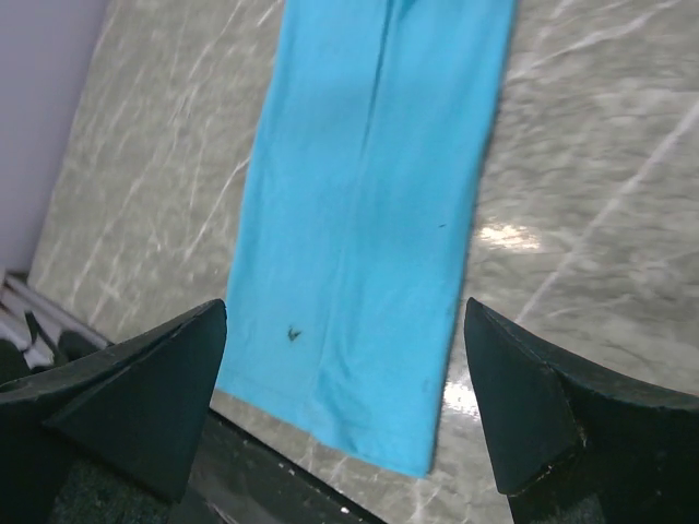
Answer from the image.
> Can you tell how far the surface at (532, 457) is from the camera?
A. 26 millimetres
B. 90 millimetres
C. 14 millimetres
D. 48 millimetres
B. 90 millimetres
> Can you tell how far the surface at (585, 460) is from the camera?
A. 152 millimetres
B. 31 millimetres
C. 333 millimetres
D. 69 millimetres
D. 69 millimetres
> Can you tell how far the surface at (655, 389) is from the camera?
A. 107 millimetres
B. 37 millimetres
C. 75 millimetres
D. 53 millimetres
C. 75 millimetres
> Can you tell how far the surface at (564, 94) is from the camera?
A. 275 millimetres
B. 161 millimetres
A. 275 millimetres
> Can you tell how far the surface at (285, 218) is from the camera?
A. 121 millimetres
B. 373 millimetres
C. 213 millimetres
B. 373 millimetres
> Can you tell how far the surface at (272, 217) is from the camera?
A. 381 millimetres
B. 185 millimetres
A. 381 millimetres
